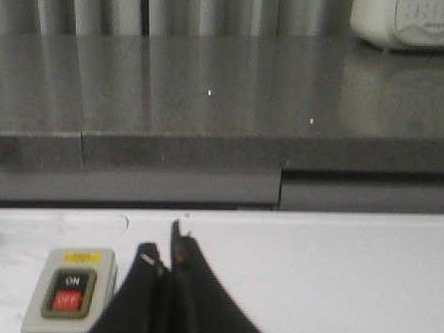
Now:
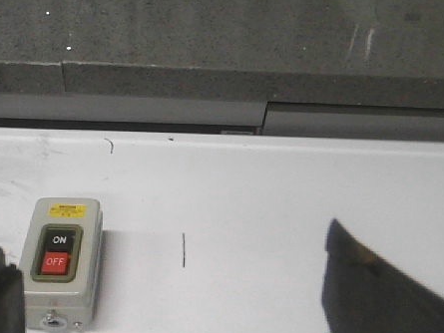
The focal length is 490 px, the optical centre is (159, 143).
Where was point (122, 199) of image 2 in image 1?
hidden
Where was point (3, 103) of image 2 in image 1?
[22, 182]
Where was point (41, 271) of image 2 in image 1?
[52, 308]
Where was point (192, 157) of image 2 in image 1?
[209, 228]
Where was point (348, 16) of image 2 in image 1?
[351, 101]
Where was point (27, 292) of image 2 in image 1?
[34, 328]
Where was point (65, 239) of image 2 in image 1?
[78, 280]
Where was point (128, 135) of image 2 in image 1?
[144, 212]
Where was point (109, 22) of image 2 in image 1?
[125, 109]
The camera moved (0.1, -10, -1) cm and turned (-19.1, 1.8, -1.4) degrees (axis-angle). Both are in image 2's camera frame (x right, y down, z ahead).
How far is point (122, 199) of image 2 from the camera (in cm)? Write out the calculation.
Match in image 1: hidden, so can't triangulate
Depth by eye ~ 49.2 cm
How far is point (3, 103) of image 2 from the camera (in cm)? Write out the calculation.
Match in image 1: (22, 182)
Lens distortion: small
Without the rotation = (22, 182) rotated by (19.1, -1.8, 1.4) degrees = (2, 12)
Disparity in y = 12 - 103 = -91 px
Pixels from centre = 12 - 143 = -131 px
Depth = (focal length * move down - pixels from centre * move ahead) / disparity = (490 * (-10) - (-131) * (-1)) / (-91) = (-4900 - 131) / (-91) = -5031 / (-91) = 55.3 cm
